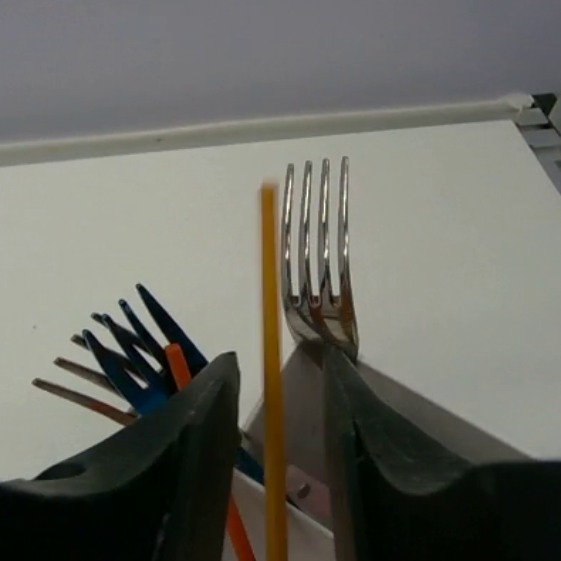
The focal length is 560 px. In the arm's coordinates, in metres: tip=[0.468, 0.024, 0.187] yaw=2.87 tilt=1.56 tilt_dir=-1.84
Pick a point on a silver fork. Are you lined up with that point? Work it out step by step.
Silver fork: pixel (320, 316)
Going straight down, the gripper lands at: (276, 538)
Offset right in the image ~ 0.012 m
Offset up in the image ~ 0.021 m
Image right, in the arm's axes = (cos(yaw), sin(yaw)) = (cos(2.87), sin(2.87)) = (-0.963, 0.268)
Image up, in the arm's axes = (-sin(yaw), cos(yaw)) = (-0.268, -0.963)
Move = offset right * image right + offset up * image up = 0.012 * (-0.963, 0.268) + 0.021 * (-0.268, -0.963) = (-0.017, -0.017) m
Goal = tip + move = (0.468, 0.024) + (-0.017, -0.017) = (0.451, 0.007) m
Distance to move = sqrt((-0.017)**2 + (-0.017)**2) = 0.024 m
Lined up (within 0.02 m)? 0.024 >= 0.02, so no
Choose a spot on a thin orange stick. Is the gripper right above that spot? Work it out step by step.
Thin orange stick: pixel (237, 536)
Going straight down, the gripper lands at: (276, 538)
Offset right in the image ~ -0.011 m
Offset up in the image ~ -0.031 m
Image right, in the arm's axes = (cos(yaw), sin(yaw)) = (cos(2.87), sin(2.87)) = (-0.963, 0.268)
Image up, in the arm's axes = (-sin(yaw), cos(yaw)) = (-0.268, -0.963)
Move = offset right * image right + offset up * image up = -0.011 * (-0.963, 0.268) + (-0.031) * (-0.268, -0.963) = (0.019, 0.027) m
Goal = tip + move = (0.468, 0.024) + (0.019, 0.027) = (0.487, 0.051) m
Distance to move = sqrt(0.019**2 + 0.027**2) = 0.033 m
Lined up (within 0.02 m)? 0.033 >= 0.02, so no
